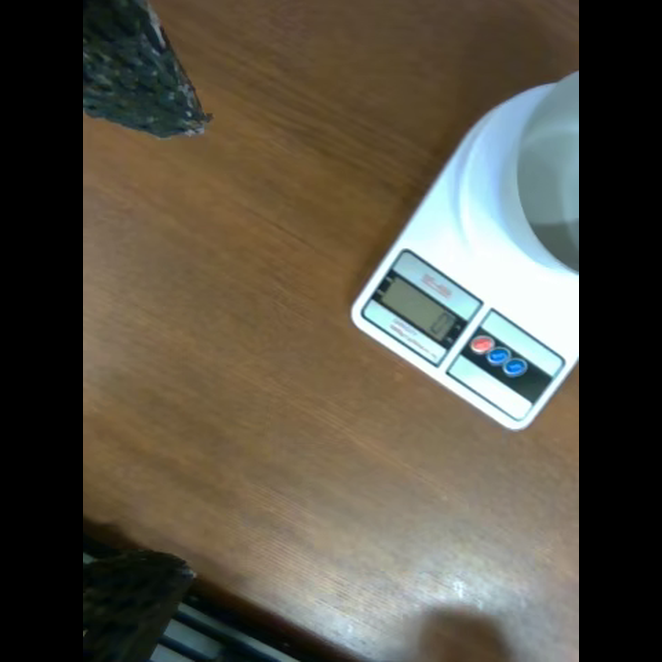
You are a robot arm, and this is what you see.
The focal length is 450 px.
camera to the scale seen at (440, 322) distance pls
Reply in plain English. The scale seen at (440, 322) sits about 31.3cm away.
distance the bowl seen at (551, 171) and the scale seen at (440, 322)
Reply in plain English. Somewhere around 12.0cm.
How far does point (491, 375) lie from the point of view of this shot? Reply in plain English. Depth: 31.7cm.
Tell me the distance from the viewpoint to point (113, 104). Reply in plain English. Roughly 8.5cm.
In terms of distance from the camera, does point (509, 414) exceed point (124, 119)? yes
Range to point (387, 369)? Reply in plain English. 32.9cm, roughly.
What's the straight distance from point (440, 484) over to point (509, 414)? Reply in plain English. That's roughly 7.3cm.
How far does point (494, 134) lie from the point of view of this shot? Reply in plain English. The camera is 29.4cm from point (494, 134).
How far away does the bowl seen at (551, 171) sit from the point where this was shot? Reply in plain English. Looks like 29.5cm.
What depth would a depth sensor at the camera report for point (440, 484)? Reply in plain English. 33.2cm, roughly.
